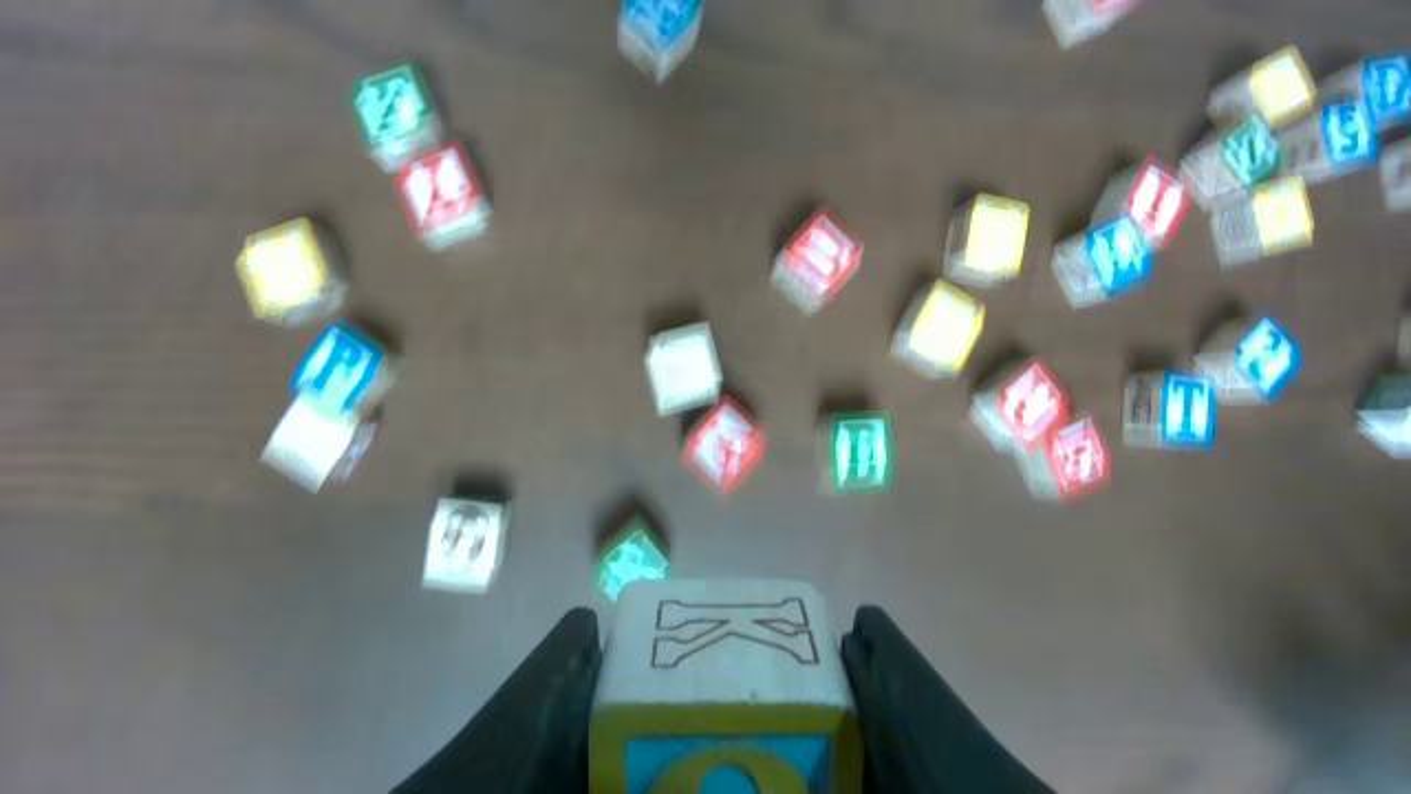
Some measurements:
> Suppose the red-lettered cube located at (728, 440) is rotated so it points at the yellow block located at (1282, 80). Does it then point right or left in the camera's view?
right
> If the green-faced block located at (860, 431) were moved to the other side of the yellow block located at (1282, 80), which way would it travel in the picture, right or left?
right
> To set a block down between the green-faced block located at (860, 431) and the yellow-faced cube located at (292, 279) in the image, which side of the green-faced block located at (860, 431) should it go on, right or left?
left
> A mislabeled point sits on the yellow-faced cube located at (292, 279) although it was supposed to mark the red-lettered cube located at (728, 440). Is the mistake an offset to the right or left?
left
